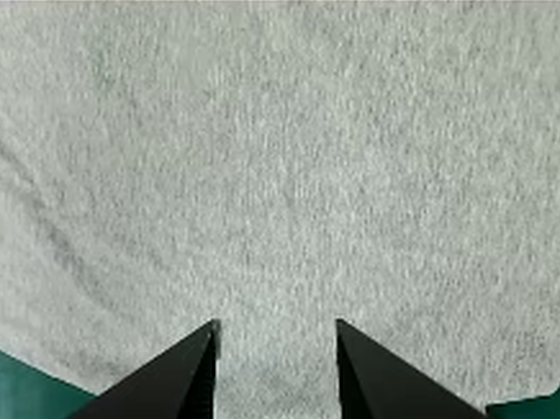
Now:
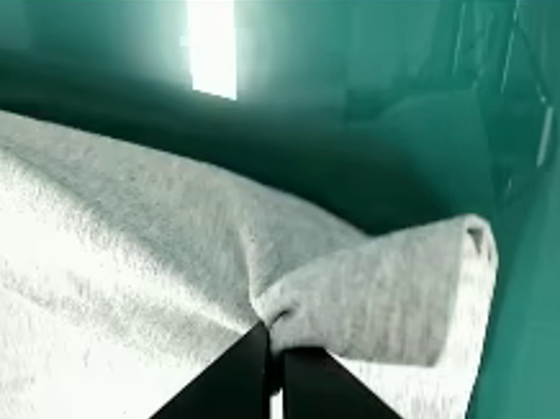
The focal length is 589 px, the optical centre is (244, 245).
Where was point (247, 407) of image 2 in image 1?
on the gripper
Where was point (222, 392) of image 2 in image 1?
on the gripper
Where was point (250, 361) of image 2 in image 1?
on the gripper
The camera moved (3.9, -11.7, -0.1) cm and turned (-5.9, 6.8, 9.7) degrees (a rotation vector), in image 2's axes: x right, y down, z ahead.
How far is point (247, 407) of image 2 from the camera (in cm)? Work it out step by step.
Match in image 1: it moves with the camera, so can't triangulate
Estimated depth ≈ 11.5 cm
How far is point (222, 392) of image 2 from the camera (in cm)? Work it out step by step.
Match in image 1: it moves with the camera, so can't triangulate
Estimated depth ≈ 11.8 cm
